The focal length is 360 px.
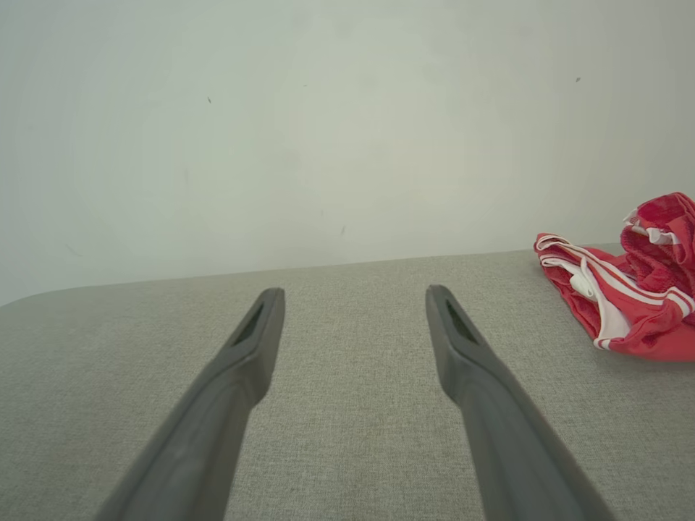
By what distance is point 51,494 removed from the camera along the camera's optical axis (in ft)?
0.724

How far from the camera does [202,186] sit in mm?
668

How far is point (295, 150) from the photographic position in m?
0.620

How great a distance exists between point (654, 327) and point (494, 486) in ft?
0.796

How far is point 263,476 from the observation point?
8.20 inches

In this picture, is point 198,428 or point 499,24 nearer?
point 198,428

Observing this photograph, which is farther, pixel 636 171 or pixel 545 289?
pixel 636 171

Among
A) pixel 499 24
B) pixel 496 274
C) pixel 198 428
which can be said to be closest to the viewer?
pixel 198 428

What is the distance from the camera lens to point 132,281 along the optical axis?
2.498ft

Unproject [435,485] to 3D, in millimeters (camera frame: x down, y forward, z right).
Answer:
(127, 187, 49)

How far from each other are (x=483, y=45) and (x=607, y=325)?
0.455 metres

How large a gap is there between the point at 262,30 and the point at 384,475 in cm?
61.9

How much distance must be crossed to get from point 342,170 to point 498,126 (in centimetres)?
25.9

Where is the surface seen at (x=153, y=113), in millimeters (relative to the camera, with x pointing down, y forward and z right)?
(-250, 635, -330)

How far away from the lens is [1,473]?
241mm

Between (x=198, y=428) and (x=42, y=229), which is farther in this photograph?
(x=42, y=229)

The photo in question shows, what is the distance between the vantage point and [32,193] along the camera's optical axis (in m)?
0.722

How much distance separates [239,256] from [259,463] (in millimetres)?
533

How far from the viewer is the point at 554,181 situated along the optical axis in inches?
22.54

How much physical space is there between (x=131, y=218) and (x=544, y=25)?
2.523 ft

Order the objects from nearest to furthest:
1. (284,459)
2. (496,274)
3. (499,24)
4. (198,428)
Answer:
(198,428)
(284,459)
(496,274)
(499,24)

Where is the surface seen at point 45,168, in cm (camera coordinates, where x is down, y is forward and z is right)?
(-17.5, 70.0, -57.5)

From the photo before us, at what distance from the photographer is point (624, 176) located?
552 mm
